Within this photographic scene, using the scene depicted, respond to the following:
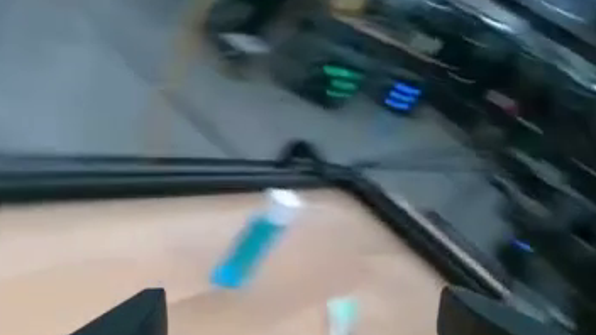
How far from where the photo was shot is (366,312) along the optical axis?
0.552 metres

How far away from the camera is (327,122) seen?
16.362ft

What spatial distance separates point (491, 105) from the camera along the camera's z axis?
15.870ft

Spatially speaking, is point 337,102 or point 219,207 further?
point 337,102

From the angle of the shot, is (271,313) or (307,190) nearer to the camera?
(271,313)

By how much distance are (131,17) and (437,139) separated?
9.486 feet

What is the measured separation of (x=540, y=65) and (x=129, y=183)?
4540 mm

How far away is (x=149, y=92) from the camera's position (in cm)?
321.7

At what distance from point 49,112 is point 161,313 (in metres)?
2.485

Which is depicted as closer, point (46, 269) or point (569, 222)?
point (46, 269)

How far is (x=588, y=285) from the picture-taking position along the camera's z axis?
18.67 inches

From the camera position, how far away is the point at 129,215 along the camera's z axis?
0.448 m

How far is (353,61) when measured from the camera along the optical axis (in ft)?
17.254

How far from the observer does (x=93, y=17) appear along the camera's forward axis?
3758 mm

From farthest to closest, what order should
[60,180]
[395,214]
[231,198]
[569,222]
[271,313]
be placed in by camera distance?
[395,214]
[231,198]
[569,222]
[271,313]
[60,180]

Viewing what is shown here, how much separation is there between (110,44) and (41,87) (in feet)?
3.635

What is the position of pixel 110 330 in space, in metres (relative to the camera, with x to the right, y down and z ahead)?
(-0.029, 0.025, 0.080)

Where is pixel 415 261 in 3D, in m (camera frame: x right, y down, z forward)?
(0.159, 0.130, 0.760)

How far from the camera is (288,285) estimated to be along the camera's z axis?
0.506 meters

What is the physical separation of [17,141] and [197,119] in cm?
137.6

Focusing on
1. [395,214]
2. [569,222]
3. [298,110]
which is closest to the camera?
[569,222]

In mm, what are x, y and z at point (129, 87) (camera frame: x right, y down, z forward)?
(-965, -457, 3099)

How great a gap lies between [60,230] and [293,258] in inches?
9.82
